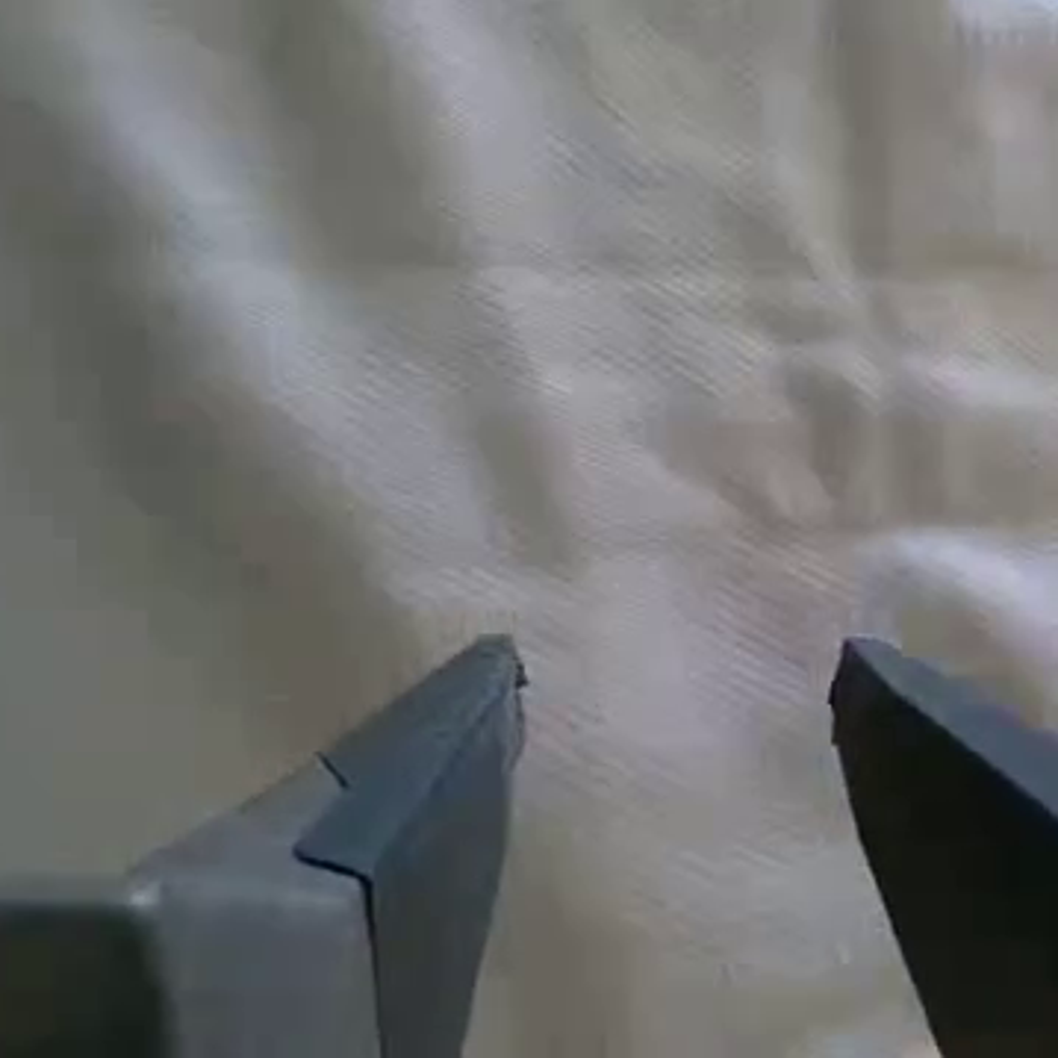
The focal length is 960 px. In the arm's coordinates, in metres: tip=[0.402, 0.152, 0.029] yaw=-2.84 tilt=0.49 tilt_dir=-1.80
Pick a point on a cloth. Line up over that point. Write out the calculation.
Cloth: pixel (682, 334)
Going straight down, the gripper lands at: (585, 656)
Gap right in the image ≈ 0.018 m
Gap up in the image ≈ 0.059 m
Image right, in the arm's axes = (cos(yaw), sin(yaw)) = (cos(-2.84), sin(-2.84)) = (-0.955, -0.297)
Image up, in the arm's axes = (-sin(yaw), cos(yaw)) = (0.297, -0.955)
Move = gap right · image right + gap up · image up = 0.018 · (-0.955, -0.297) + 0.059 · (0.297, -0.955) = (0.000, -0.062) m
Goal = tip + move = (0.402, 0.152) + (0.000, -0.062) = (0.402, 0.090) m
Distance to move = √(0.000² + (-0.062)²) = 0.062 m
Lined up before the move (within 0.02 m)? 0.062 ≥ 0.02, so no
